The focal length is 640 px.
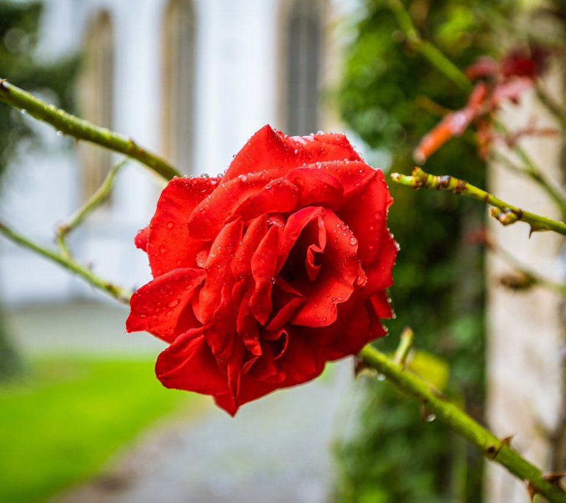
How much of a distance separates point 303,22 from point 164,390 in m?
5.54

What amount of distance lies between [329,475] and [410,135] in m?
1.86

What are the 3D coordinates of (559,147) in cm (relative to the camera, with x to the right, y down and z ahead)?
(37, -14, 85)

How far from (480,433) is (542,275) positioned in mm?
588

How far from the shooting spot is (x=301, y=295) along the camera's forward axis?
25 cm

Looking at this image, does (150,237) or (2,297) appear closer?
(150,237)

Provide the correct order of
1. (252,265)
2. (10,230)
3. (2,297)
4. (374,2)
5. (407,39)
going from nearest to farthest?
(252,265) → (10,230) → (407,39) → (374,2) → (2,297)

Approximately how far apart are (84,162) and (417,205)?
30.3 feet

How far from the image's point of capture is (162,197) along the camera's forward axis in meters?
0.25

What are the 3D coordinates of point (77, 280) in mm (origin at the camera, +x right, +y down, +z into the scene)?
(-3237, 460, 10156)

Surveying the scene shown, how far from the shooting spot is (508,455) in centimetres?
34

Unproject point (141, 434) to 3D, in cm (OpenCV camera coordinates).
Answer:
(-80, 104, 366)

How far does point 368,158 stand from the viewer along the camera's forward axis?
1733 mm

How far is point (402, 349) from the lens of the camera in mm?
389

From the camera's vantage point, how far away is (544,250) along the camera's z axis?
88 centimetres

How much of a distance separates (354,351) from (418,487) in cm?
159

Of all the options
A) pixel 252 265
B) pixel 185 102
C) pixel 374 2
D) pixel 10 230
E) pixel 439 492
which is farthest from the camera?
pixel 185 102

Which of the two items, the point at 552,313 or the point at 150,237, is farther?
the point at 552,313

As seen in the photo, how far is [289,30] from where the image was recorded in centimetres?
841

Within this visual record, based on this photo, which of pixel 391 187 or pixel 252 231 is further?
pixel 391 187

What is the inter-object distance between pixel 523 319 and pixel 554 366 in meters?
0.13

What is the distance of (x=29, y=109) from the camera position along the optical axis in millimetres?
294

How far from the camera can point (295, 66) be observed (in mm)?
8453
